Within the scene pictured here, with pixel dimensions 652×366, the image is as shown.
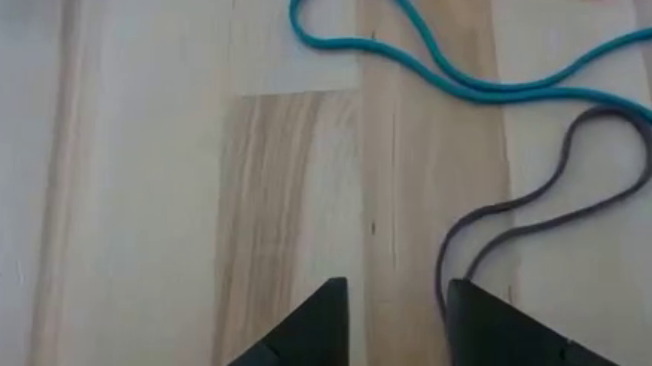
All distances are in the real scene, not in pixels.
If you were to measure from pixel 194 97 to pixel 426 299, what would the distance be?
96 millimetres

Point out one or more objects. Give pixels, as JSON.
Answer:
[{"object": "grey band", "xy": [545, 212]}]

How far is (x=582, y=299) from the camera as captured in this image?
12.4 cm

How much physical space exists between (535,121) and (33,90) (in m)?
0.163

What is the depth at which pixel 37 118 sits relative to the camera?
0.165 metres

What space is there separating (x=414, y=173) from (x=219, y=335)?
0.239ft

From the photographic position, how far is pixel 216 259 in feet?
0.468

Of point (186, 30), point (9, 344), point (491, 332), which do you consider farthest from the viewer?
point (186, 30)

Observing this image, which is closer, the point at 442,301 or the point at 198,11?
the point at 442,301

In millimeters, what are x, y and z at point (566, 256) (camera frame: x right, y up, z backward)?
(67, -20, -128)

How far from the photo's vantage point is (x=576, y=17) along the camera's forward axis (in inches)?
5.83

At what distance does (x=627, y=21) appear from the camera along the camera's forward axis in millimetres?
145

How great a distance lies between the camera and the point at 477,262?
0.131m

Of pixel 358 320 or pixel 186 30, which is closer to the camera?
pixel 358 320

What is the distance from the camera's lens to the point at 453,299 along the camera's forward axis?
0.098m

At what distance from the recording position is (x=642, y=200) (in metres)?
0.130

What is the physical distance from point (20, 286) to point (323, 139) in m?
0.102

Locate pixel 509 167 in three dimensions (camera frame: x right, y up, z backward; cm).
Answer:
(5.4, 0.5, -13.8)
